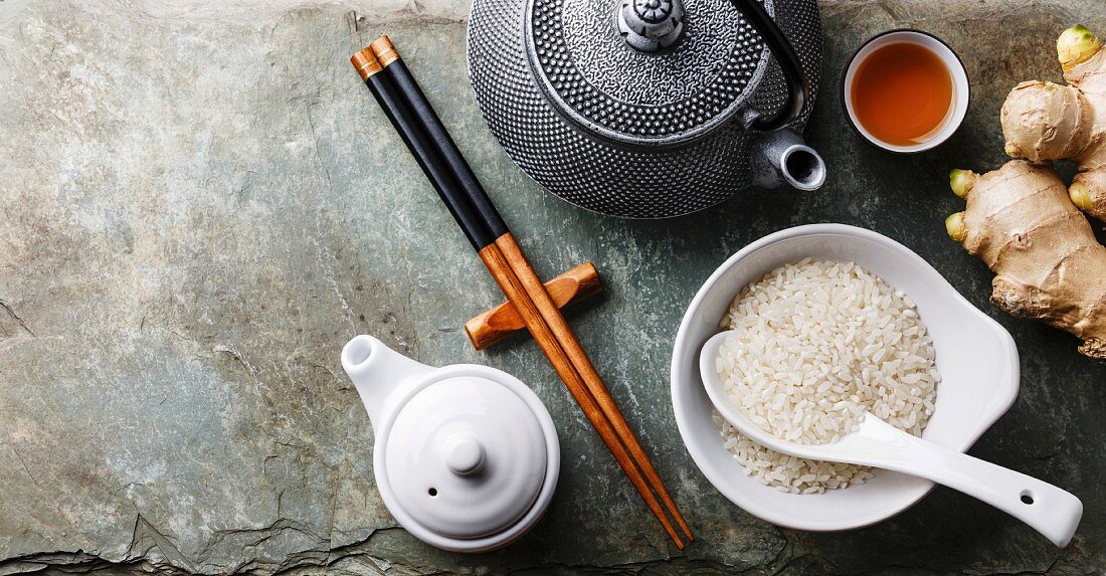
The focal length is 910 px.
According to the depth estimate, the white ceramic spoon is 31.1 centimetres from the camera.
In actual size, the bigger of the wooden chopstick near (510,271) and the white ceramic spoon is the wooden chopstick.
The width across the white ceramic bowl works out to 11.0 centimetres.
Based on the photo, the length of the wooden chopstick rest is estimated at 5.7 centimetres.
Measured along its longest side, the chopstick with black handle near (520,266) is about 23.1 centimetres.
